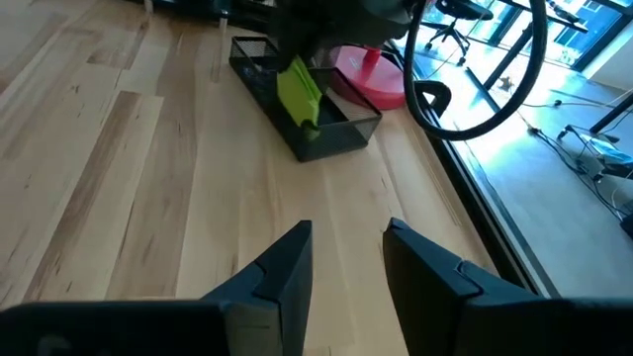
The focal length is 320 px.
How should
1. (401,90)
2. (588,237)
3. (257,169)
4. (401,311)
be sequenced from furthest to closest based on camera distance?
(588,237) > (401,90) > (257,169) > (401,311)

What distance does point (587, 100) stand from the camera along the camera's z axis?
3.683 metres

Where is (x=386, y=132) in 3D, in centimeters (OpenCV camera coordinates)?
(8.9, -6.7, 45.9)

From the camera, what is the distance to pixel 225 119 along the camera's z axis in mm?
369

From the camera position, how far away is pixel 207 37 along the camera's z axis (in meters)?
0.476

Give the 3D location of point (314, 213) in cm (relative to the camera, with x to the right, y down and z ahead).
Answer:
(-0.9, 3.3, 31.9)

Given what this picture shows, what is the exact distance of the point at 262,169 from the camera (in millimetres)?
336

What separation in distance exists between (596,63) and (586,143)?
209.8 centimetres

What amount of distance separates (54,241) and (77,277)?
0.034 m

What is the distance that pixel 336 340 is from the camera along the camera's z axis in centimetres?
24.4

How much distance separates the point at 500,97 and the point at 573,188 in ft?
3.539

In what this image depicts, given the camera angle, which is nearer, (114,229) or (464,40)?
(114,229)

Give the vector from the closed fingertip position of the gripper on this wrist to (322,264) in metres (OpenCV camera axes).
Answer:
(-0.011, 0.057, 0.175)

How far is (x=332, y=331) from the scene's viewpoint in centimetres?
24.8

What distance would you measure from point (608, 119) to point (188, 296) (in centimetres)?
366.7

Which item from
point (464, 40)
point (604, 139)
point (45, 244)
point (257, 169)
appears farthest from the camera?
point (464, 40)

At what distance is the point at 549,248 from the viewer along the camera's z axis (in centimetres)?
181.3

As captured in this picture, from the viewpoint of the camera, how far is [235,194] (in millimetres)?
304

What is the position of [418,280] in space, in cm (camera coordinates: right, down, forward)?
(2.3, 2.4, 7.8)

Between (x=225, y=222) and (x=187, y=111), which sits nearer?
(x=225, y=222)

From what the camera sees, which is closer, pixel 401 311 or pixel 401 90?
pixel 401 311

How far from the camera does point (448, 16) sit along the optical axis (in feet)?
10.866

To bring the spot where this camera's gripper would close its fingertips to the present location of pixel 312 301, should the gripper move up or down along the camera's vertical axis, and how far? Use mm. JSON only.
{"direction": "down", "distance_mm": 80}

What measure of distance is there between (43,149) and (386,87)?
0.419 meters

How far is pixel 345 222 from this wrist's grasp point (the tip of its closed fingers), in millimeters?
217

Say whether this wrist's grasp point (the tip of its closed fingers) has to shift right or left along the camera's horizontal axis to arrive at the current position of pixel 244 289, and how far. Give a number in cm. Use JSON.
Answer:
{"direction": "left", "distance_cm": 2.5}

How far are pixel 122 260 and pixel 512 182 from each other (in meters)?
2.392
